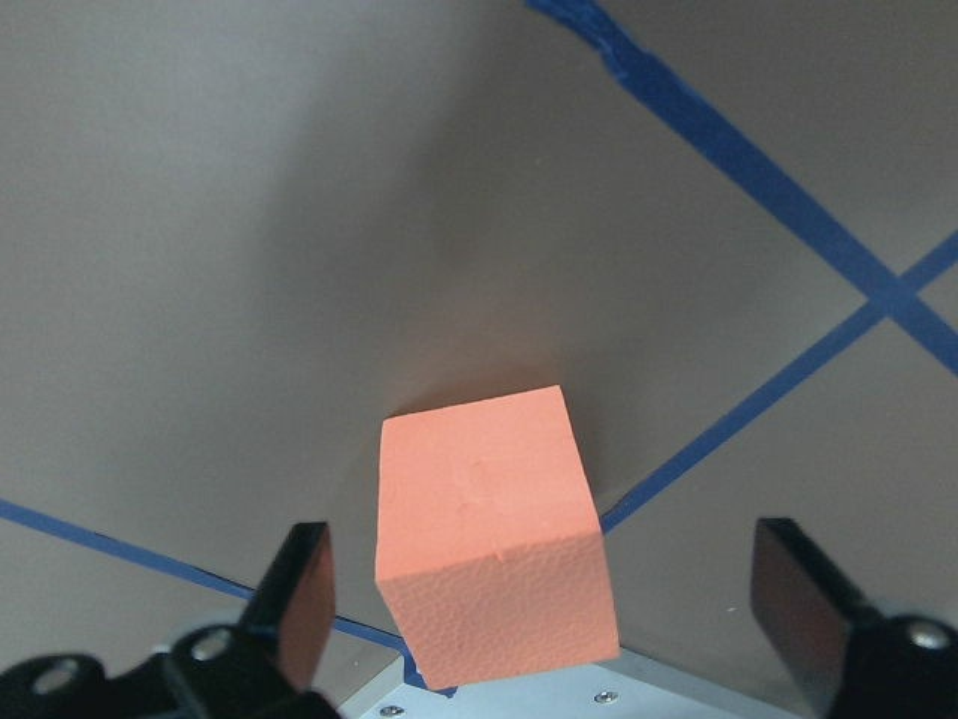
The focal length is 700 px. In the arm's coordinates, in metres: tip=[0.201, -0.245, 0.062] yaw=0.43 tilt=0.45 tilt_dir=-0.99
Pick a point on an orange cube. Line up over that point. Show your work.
Orange cube: pixel (490, 553)
Where the gripper would land: (514, 338)
Error right in the image ≈ -0.012 m
Error up in the image ≈ -0.023 m
Image right, in the arm's axes = (cos(yaw), sin(yaw)) = (cos(0.43), sin(0.43)) = (0.909, 0.417)
Image up, in the arm's axes = (-sin(yaw), cos(yaw)) = (-0.417, 0.909)
Move = error right * image right + error up * image up = -0.012 * (0.909, 0.417) + (-0.023) * (-0.417, 0.909) = (-0.001, -0.026) m
Goal = tip + move = (0.201, -0.245) + (-0.001, -0.026) = (0.200, -0.271) m
Length of the move = sqrt((-0.001)^2 + (-0.026)^2) = 0.026 m
Lined up before the move (within 0.02 m)? 0.026 >= 0.02, so no
